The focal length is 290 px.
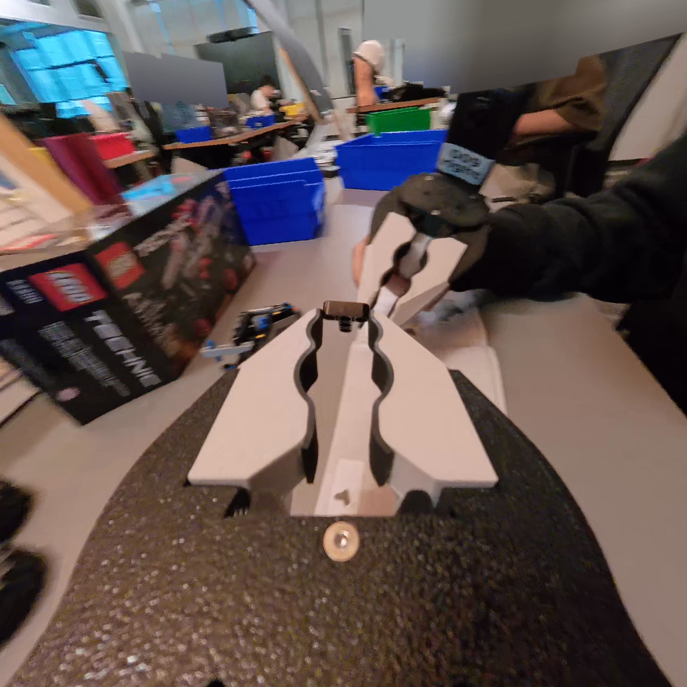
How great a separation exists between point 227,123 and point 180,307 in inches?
137.57

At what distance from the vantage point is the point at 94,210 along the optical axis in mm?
295

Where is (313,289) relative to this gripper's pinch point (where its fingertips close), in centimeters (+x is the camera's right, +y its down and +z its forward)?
(-4.2, -6.1, 25.1)

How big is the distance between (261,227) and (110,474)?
43.6cm

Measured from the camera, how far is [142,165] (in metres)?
3.337

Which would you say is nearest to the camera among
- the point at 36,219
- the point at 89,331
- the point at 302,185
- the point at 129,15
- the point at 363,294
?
the point at 363,294

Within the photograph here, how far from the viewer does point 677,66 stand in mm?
2553

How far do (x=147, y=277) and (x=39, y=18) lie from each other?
7.864 metres

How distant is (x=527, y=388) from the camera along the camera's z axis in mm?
242

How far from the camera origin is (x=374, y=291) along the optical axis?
0.652 ft

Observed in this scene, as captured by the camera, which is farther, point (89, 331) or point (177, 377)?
point (177, 377)

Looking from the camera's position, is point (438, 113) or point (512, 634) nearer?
point (512, 634)

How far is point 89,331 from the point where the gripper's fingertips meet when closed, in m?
0.221

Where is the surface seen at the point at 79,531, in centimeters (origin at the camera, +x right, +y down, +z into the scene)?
(-18.0, 12.8, 19.7)

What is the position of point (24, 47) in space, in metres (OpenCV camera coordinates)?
(-4.944, -4.589, 4.467)

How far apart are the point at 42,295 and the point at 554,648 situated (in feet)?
1.007

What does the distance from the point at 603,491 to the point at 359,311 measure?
0.627 feet

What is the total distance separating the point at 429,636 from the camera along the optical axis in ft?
0.132

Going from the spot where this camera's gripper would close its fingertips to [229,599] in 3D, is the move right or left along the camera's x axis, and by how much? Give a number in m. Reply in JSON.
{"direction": "left", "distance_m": 0.017}

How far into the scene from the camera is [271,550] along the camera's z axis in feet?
0.160

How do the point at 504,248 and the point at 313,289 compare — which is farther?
the point at 313,289

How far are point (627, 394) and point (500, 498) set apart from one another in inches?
9.99

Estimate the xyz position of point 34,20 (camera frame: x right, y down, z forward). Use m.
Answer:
(-4.703, -4.922, 4.393)

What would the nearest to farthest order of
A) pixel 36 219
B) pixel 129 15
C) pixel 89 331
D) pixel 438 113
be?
pixel 89 331 → pixel 36 219 → pixel 438 113 → pixel 129 15

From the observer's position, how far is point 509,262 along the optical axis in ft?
1.003

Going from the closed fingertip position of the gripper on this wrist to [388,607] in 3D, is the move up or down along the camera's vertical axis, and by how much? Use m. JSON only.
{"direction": "down", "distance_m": 0.054}

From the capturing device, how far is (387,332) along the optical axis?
115 millimetres
